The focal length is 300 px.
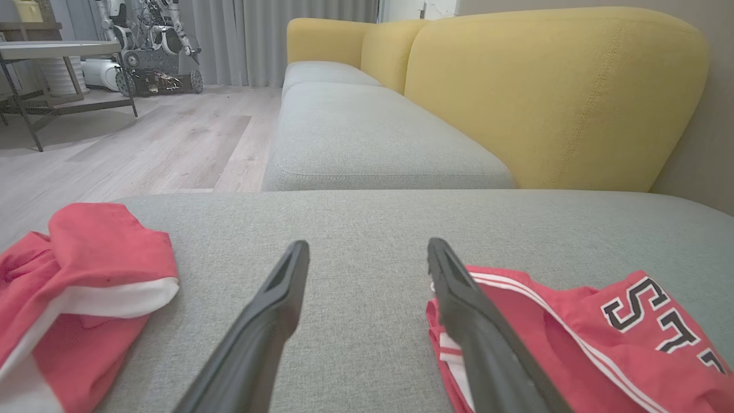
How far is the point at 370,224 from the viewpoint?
34.7cm

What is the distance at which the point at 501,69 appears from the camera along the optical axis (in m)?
0.81

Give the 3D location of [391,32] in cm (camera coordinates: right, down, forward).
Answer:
(14.0, -100.2, 177.5)

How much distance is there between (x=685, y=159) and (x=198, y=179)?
155.6cm

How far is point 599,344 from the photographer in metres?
0.17

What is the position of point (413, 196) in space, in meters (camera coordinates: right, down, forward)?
(0.068, -0.013, 0.436)

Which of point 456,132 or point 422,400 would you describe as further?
point 456,132

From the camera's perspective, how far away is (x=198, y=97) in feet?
8.94

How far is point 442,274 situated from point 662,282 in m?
0.34

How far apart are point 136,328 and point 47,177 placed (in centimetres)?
152.9

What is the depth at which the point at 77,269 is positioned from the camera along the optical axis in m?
0.16

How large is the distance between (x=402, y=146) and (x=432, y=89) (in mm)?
661

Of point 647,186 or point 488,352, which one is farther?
point 647,186

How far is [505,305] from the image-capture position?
0.17 metres

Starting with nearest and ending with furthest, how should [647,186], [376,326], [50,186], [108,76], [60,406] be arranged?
[60,406] → [376,326] → [647,186] → [50,186] → [108,76]

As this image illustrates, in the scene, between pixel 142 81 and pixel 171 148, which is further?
pixel 142 81

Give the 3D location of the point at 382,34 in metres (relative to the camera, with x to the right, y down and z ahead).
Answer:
(0.099, -1.083, 1.931)

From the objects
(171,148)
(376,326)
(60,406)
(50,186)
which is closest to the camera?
(60,406)

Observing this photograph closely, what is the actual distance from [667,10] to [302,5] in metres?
3.26

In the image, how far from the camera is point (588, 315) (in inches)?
7.16

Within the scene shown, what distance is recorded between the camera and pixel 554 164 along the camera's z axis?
650 millimetres

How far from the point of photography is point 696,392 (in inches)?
5.71

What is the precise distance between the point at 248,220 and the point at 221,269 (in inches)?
3.41
